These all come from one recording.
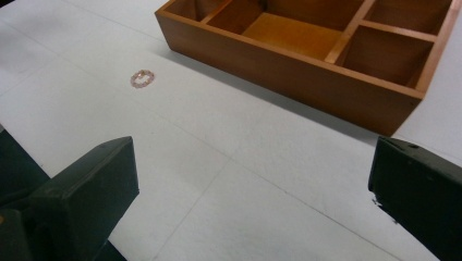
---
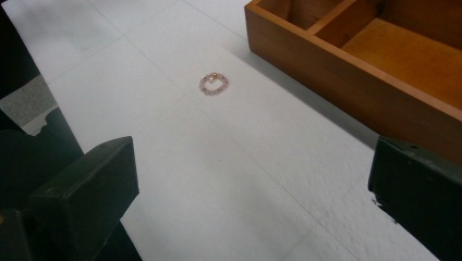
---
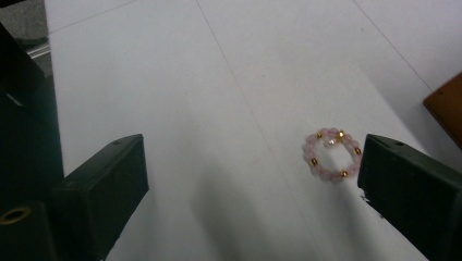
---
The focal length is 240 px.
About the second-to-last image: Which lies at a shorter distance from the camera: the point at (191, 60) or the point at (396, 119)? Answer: the point at (396, 119)
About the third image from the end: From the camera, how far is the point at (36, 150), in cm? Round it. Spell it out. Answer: twenty-four centimetres
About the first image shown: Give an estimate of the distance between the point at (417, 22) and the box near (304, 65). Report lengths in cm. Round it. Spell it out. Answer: fourteen centimetres
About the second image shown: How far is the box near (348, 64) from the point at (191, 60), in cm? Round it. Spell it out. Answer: sixteen centimetres
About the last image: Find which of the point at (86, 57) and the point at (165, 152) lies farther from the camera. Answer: the point at (86, 57)
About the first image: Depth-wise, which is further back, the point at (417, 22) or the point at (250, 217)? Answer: the point at (417, 22)
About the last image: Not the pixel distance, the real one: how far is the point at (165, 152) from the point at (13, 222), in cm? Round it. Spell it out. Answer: eight centimetres
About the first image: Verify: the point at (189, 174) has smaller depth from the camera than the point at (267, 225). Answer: no
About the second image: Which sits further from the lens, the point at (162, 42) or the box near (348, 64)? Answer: the point at (162, 42)
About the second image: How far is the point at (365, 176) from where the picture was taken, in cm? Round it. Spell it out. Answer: seventeen centimetres
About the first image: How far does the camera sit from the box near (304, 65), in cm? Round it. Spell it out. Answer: nineteen centimetres
